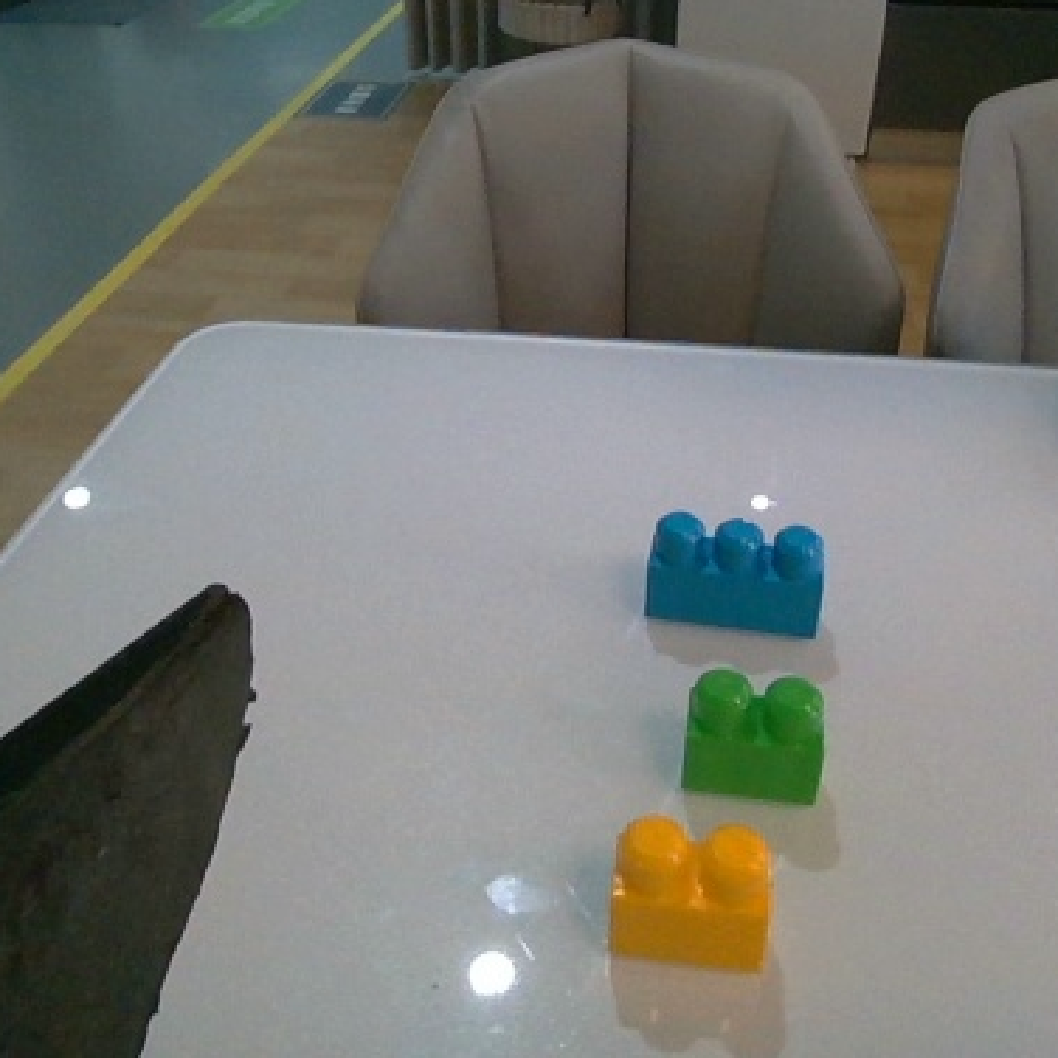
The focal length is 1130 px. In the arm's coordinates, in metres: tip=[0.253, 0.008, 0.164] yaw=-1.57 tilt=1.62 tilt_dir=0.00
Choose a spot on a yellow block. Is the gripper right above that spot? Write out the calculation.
Yellow block: pixel (690, 893)
Going straight down, the gripper lands: below the image
Error right in the image ≈ 0.035 m
Error up in the image ≈ 0.215 m
Image right, in the arm's axes = (cos(yaw), sin(yaw)) = (cos(-1.57), sin(-1.57)) = (0.001, -1.000)
Image up, in the arm's axes = (-sin(yaw), cos(yaw)) = (1.000, 0.001)
Move = error right * image right + error up * image up = 0.035 * (0.001, -1.000) + 0.215 * (1.000, 0.001) = (0.215, -0.035) m
New position = tip + move = (0.253, 0.008) + (0.215, -0.035) = (0.468, -0.027) m
Length of the move = sqrt(0.215^2 + (-0.035)^2) = 0.218 m
Lined up (within 0.02 m)? 0.218 >= 0.02, so no
